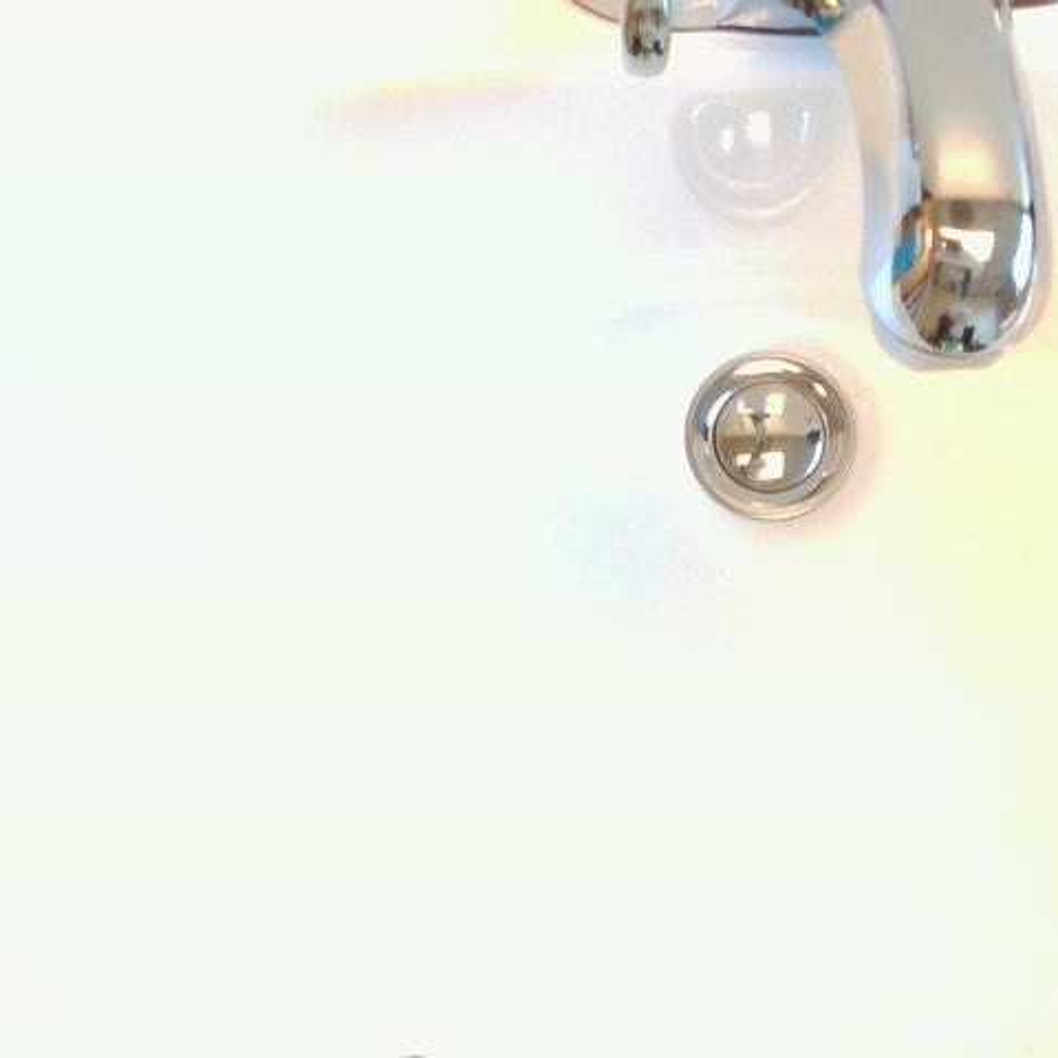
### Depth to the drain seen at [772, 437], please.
About 44.6 cm from the camera.

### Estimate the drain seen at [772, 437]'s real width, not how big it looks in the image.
That'd be about 5.4 cm.

